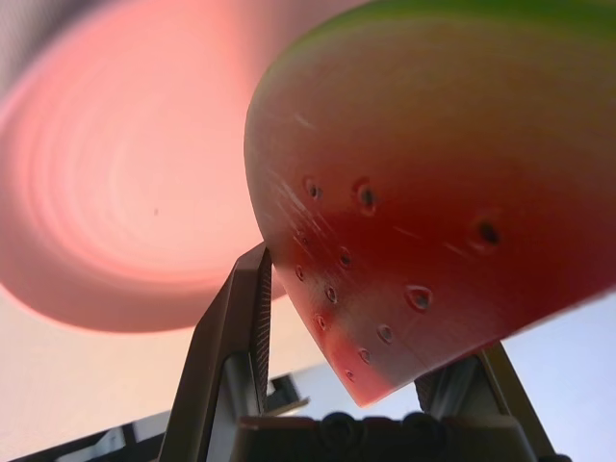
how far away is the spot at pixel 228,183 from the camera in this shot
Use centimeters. Approx. 17.0cm
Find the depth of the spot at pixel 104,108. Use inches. Approx. 4.8in
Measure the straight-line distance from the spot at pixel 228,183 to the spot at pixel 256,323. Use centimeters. Approx. 9.4cm
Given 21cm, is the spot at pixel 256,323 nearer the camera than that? Yes
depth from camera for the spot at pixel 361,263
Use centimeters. Approx. 8.1cm
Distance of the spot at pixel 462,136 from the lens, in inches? Approx. 1.9in
